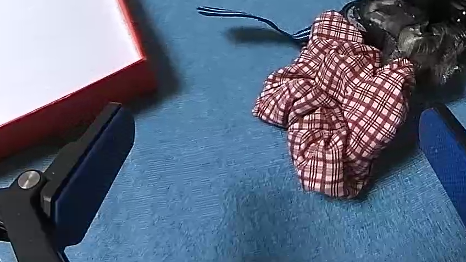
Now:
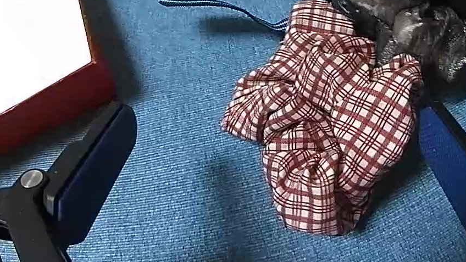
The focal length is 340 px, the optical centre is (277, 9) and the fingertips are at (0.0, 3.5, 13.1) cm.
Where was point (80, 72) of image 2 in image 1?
[130, 68]
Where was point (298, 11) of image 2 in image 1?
[319, 22]
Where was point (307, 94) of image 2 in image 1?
[324, 87]
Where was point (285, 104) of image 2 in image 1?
[307, 93]
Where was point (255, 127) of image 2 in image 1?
[282, 112]
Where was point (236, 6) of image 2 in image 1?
[261, 18]
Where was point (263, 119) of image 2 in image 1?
[289, 105]
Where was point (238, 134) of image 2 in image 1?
[266, 119]
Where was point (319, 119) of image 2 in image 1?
[333, 106]
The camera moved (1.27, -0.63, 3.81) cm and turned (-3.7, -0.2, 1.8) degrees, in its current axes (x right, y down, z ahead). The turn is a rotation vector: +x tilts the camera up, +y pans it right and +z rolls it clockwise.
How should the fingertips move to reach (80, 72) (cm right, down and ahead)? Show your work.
Same point in image 1: (130, 68)
Lens distortion: too large to triangulate
Depth ≈ 13.6 cm
Right of the camera ≈ -9.1 cm
Down from the camera ≈ 3.0 cm
From the fingertips = (right, down, depth) − fingertips = (-9.1, 3.0, 13.6) − (0.0, 3.5, 13.1) = (-9.1, -0.5, 0.5) cm
Between the fingers? no
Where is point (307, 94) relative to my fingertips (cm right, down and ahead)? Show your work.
Same point in image 1: (324, 87)
Lens distortion: small
Without the rotation = (324, 87) rotated by (3.7, 0.2, -1.8) degrees = (327, 63)
Disparity in y = 63 − 94 = -31 px
Pixels from centre = 63 − 9 = 54 px
Depth = (focal length × move down − pixels from centre × move ahead) / disparity = (340 × (-0.63) − 54 × 3.81) / (-31) = (-214.2 − 205.74) / (-31) = -419.94 / (-31) = 13.5 cm
Right of the camera = (x − centre x) × depth / focal length = (307 − 277) × 13.5 / 340 = 1.2 cm
Down from the camera = (y − centre y) × depth / focal length = (94 − 9) × 13.5 / 340 = 3.4 cm
From the fingertips = (right, down, depth) − fingertips = (1.2, 3.4, 13.5) − (0.0, 3.5, 13.1) = (1.2, -0.1, 0.4) cm
Between the fingers? yes
